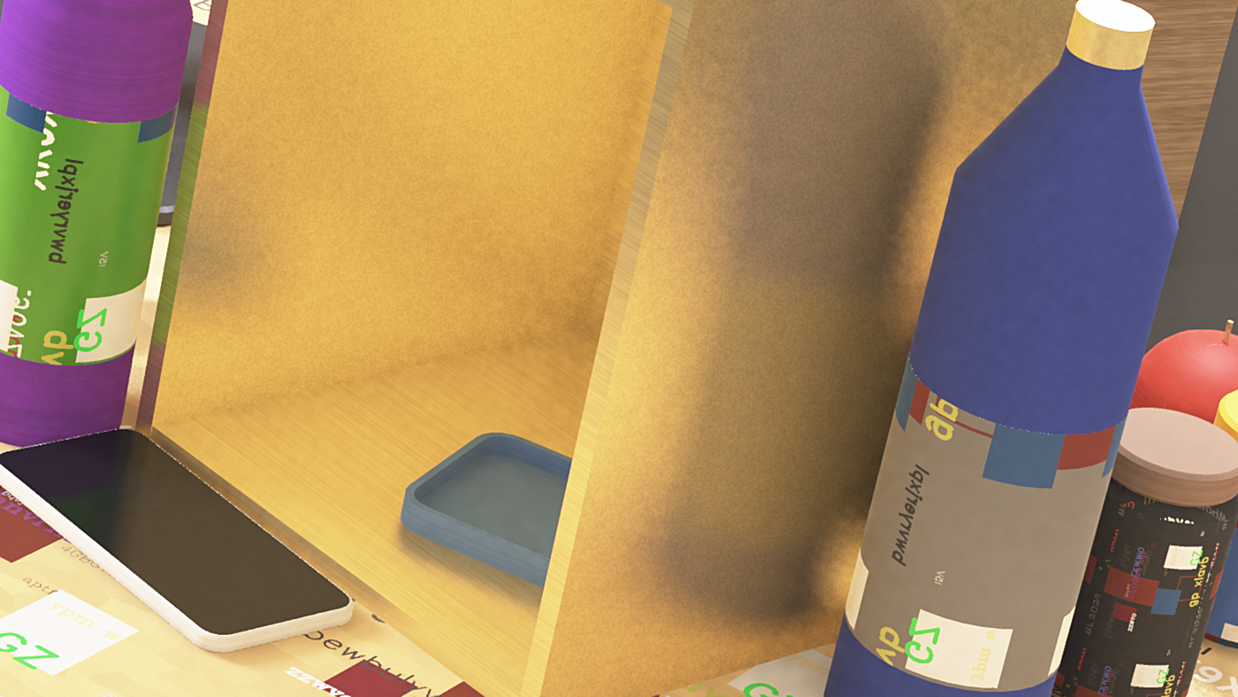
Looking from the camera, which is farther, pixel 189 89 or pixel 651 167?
pixel 189 89

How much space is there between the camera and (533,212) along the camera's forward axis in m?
2.235

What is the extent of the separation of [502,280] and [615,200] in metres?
0.066

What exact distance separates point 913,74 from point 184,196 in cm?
31.8

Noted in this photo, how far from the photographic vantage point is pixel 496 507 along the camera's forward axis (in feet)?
6.953

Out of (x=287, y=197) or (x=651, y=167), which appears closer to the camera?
(x=651, y=167)

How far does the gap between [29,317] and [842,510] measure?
339mm

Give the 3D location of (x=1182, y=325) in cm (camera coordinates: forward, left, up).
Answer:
(400.5, -44.0, 1.8)

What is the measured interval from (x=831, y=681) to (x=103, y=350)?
12.95 inches

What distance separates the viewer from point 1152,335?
13.048ft

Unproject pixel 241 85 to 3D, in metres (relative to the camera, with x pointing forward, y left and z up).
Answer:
(2.073, 0.152, 0.106)

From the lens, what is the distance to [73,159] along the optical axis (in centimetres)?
205.4

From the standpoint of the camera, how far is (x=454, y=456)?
213.3 centimetres

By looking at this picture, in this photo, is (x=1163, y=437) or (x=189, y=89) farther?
(x=189, y=89)

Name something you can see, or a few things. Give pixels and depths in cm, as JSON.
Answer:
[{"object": "phone", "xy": [173, 540], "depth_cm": 204.9}]

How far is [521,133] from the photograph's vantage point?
7.235 ft

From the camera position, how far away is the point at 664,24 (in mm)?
2226

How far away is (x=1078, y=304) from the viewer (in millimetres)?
1931
